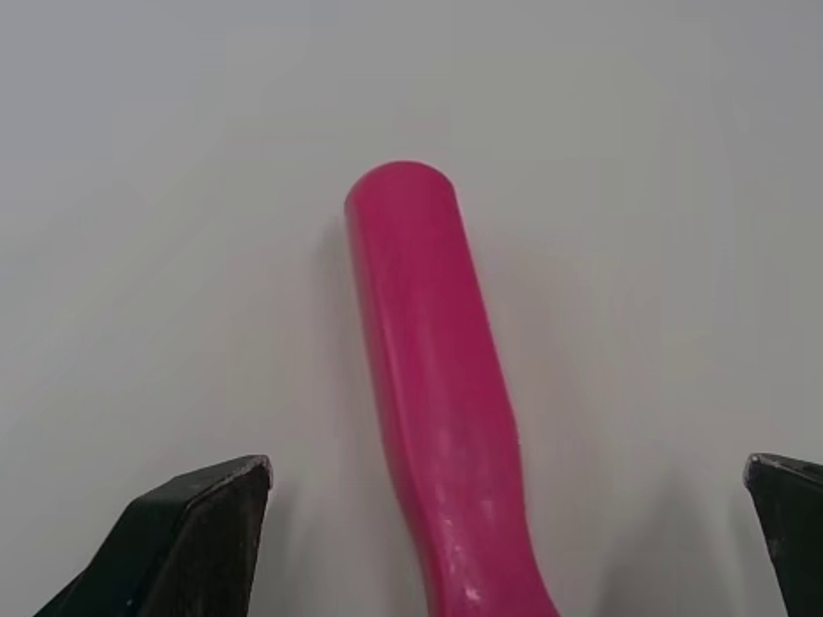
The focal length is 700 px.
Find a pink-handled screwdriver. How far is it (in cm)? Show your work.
Position in the image: (452, 464)
Edges: (405, 511), (523, 486)
Apparent span = sqrt((523 - 405)**2 + (511 - 486)**2) = 121 px
True span ~ 1.8 cm
Distance = focal length * true span / apparent span = 700 * 1.8 / 121 = 10.4 cm
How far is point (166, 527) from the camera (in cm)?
7.0
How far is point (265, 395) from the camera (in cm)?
12.3
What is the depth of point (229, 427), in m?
0.119
